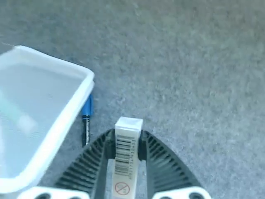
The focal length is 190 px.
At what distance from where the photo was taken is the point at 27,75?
11.93 inches

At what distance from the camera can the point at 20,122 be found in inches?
11.15

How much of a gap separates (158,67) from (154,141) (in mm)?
209

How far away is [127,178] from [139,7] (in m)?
0.306

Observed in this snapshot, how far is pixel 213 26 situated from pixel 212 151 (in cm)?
21.2

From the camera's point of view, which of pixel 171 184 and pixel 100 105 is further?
pixel 100 105

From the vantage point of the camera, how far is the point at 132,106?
11.46 inches

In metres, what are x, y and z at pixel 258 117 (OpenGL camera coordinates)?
(0.186, -0.027, -0.288)

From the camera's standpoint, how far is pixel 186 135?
28.0cm

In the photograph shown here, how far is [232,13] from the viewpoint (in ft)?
1.104

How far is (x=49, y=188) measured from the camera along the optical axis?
0.074 m

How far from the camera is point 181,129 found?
282 mm

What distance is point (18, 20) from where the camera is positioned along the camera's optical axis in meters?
0.330

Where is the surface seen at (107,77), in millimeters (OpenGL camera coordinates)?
(-48, 36, -303)

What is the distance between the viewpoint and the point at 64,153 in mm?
271

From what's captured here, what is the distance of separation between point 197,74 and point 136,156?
0.729 ft

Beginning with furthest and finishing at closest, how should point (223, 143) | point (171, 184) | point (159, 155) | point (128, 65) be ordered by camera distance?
point (128, 65) > point (223, 143) > point (159, 155) > point (171, 184)

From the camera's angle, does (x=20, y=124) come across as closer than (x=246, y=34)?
Yes

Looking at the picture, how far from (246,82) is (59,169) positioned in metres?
0.316

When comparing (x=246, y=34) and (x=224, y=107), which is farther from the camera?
(x=246, y=34)

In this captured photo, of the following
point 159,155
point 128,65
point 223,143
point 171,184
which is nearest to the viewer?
point 171,184

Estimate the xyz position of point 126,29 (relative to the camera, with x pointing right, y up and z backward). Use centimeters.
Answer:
(-1.9, 12.1, -32.6)

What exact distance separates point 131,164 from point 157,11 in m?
0.295
